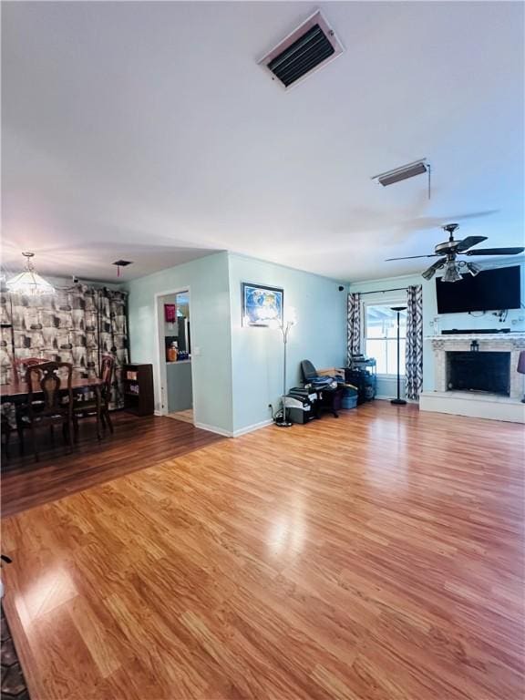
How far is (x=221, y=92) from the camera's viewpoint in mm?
1433

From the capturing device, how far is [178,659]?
1309 millimetres

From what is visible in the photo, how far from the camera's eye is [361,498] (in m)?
2.58

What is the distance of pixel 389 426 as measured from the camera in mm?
4664

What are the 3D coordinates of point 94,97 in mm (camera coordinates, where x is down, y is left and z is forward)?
(-1232, 819, 1445)

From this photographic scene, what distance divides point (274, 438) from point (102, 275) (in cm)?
421

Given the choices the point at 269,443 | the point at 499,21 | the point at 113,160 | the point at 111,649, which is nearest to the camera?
the point at 499,21

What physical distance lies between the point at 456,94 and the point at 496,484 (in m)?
3.10

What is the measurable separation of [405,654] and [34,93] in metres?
3.09

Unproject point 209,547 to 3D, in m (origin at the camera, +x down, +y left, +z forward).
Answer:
(1.34, 0.36, 2.02)

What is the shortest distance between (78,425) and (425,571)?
15.6ft

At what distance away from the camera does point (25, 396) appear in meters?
2.94

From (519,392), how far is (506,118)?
490cm

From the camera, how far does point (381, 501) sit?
8.27ft

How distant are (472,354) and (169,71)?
20.5ft

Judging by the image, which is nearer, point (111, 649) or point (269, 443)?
point (111, 649)

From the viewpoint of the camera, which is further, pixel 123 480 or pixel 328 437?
pixel 328 437

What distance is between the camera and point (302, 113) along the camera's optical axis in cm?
158

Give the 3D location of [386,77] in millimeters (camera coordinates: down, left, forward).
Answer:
(-1266, -573, 1376)

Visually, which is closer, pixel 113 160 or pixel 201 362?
pixel 113 160

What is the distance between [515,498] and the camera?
2541mm

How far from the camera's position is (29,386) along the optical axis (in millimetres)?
3105

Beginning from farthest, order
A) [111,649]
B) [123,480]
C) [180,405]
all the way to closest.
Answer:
[180,405]
[123,480]
[111,649]
